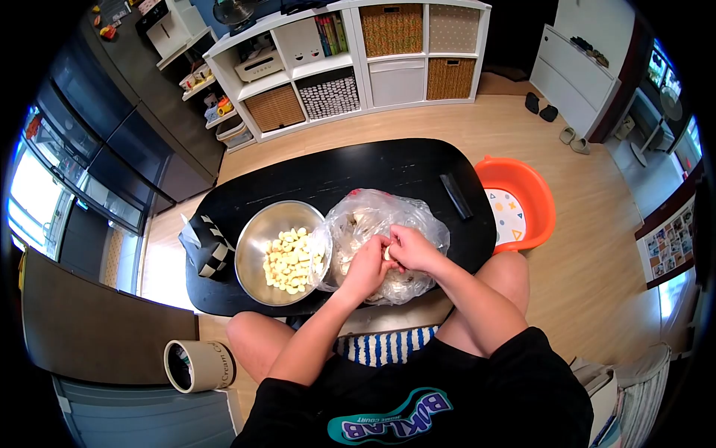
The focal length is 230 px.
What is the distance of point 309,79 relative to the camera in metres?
1.050

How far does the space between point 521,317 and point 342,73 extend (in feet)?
4.313

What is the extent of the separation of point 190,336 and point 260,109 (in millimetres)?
1372

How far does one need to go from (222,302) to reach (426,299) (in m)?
0.718

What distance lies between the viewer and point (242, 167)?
4.270 ft

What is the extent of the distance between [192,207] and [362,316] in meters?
1.261

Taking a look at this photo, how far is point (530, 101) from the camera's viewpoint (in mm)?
1235

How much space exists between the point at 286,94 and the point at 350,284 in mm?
1226

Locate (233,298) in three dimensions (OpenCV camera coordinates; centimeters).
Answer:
(-35.9, 18.5, 55.5)

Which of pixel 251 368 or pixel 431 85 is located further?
pixel 431 85

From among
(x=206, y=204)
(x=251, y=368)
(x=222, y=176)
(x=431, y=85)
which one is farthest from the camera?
(x=222, y=176)

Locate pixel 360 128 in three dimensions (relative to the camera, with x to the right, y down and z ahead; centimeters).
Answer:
(-0.1, -62.2, 127.4)

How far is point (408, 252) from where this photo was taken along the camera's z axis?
40.4 centimetres

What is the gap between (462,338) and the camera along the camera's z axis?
1.310 feet

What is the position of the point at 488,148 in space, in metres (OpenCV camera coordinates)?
(0.730, -0.484, 1.104)

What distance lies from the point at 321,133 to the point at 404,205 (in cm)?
105.5

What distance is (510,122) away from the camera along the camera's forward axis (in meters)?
1.188

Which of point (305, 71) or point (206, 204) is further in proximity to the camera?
point (305, 71)

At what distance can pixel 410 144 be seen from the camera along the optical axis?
66.0 centimetres

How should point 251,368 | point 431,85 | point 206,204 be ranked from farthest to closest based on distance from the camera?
point 431,85 > point 206,204 > point 251,368

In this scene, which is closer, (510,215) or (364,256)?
(364,256)

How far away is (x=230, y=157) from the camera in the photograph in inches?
55.15

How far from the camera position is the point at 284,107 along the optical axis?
1.211 metres
